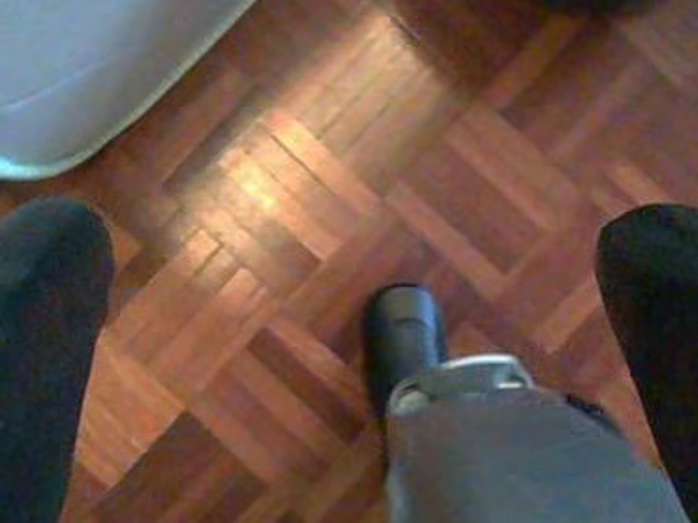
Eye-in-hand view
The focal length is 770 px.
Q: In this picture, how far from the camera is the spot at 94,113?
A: 55.5 centimetres
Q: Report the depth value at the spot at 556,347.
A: 65.2 centimetres
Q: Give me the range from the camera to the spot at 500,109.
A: 64.5 centimetres
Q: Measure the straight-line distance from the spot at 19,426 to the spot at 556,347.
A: 61.9 centimetres
